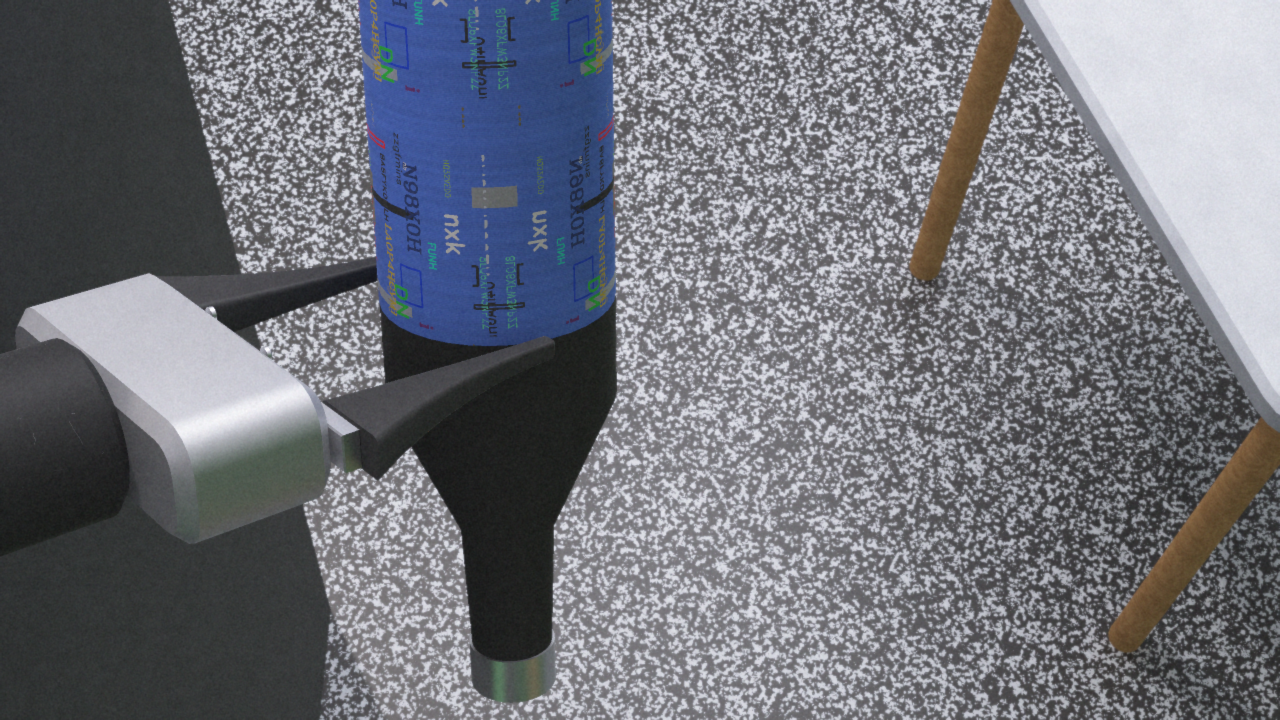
What's the spatial distance between the surface at (498, 681) and the bottle located at (498, 276)? A rough figure will do.
Answer: 167 millimetres
Would you say the surface at (480, 682) or the bottle located at (498, 276) is farther from the camera?
Answer: the surface at (480, 682)
How far is the surface at (576, 74) from me, looking through this camera? A rough figure will do.
Answer: 614 millimetres
camera to the surface at (498, 681) distance pls
A rough figure will do.
Answer: 727 millimetres
Depth reading at the surface at (1187, 398)? A rough figure will do.
Answer: 1853 millimetres
the depth at the surface at (617, 54)? A rough figure will do.
Answer: 1994 millimetres
I need to know: is the surface at (214, 267) nearer the camera than the surface at (560, 473) is? Yes or no?
Answer: no
